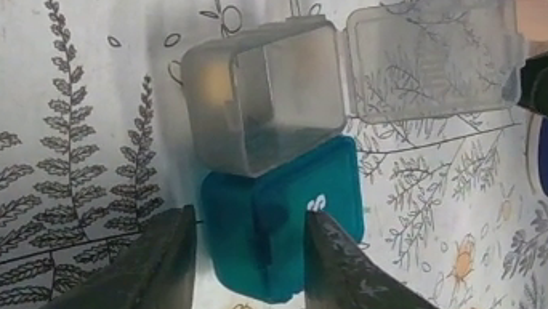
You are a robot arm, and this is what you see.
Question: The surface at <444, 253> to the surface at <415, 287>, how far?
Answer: Approximately 25 millimetres

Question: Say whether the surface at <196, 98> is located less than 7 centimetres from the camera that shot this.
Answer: Nope

